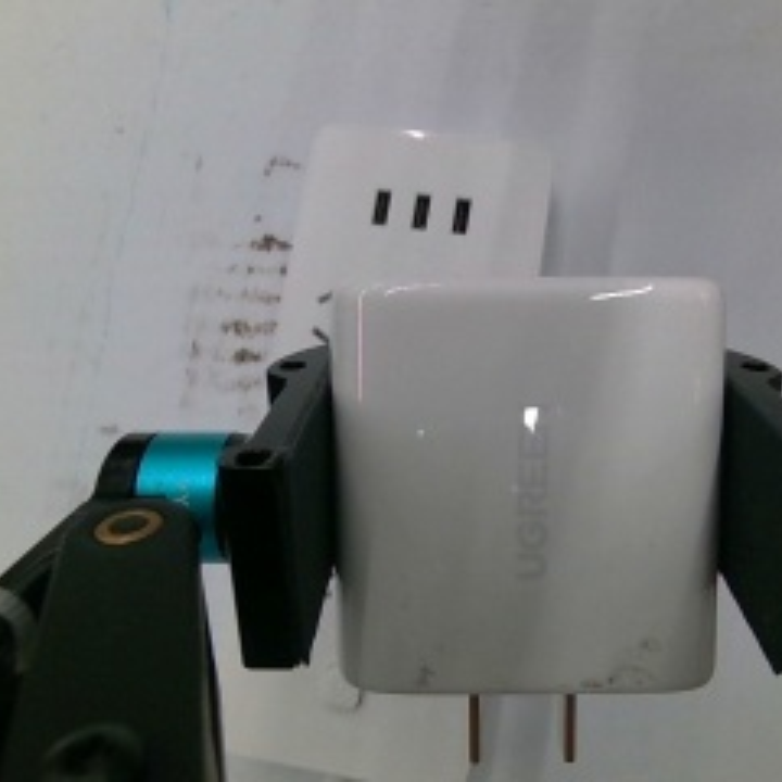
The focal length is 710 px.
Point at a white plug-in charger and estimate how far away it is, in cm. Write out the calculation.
Position in the image: (526, 389)
Edges: (340, 487), (715, 487)
Span in the image = 715 − 340 = 375 px
Physical span ≈ 4.0 cm
Distance = focal length × physical span / span in the image = 710 × 4.0 / 375 = 7.6 cm
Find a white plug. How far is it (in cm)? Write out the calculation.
Position in the image: (425, 203)
Edges: (297, 236), (540, 265)
Span in the image = √((540 − 297)² + (265 − 236)²) = 245 px
Physical span ≈ 8.5 cm
Distance = focal length × physical span / span in the image = 710 × 8.5 / 245 = 24.6 cm
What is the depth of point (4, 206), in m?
0.291
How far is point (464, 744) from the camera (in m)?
0.217
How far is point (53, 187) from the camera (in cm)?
29.0
